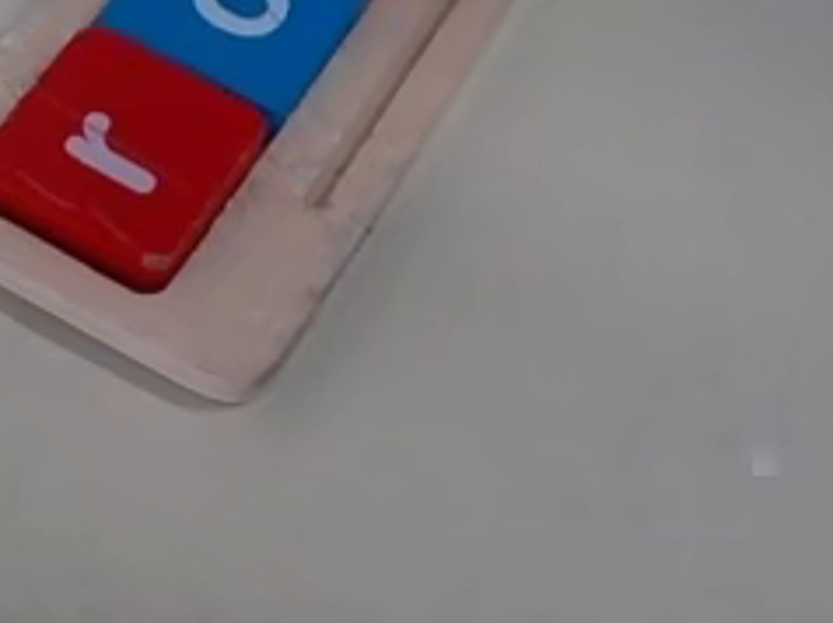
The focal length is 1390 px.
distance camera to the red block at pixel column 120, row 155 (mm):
191
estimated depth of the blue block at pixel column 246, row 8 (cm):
21
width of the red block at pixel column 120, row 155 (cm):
3
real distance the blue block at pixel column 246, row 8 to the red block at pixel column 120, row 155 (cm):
3
